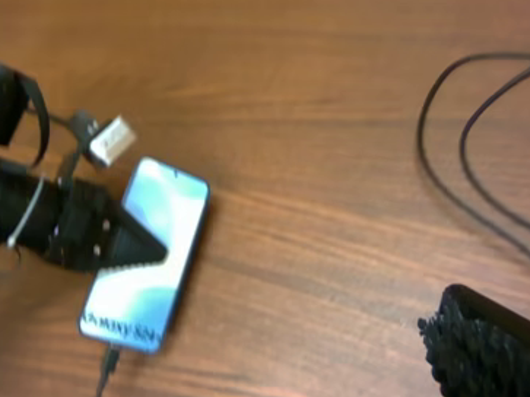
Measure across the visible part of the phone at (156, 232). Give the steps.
Physical span ≈ 16.3 cm
Endpoints: (115, 345), (179, 171)
Apparent span = √((179 − 115)² + (345 − 171)²) = 185 px
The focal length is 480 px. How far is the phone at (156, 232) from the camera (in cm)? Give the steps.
Distance = focal length × physical span ÷ apparent span = 480 × 16.3 ÷ 185 = 42.3 cm
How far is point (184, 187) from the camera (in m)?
0.440
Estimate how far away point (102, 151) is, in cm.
39.2
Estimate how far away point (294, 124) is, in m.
0.508
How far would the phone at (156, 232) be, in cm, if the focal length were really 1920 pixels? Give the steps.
Distance = focal length × physical span ÷ apparent span = 1920 × 16.3 ÷ 185 = 169.2 cm
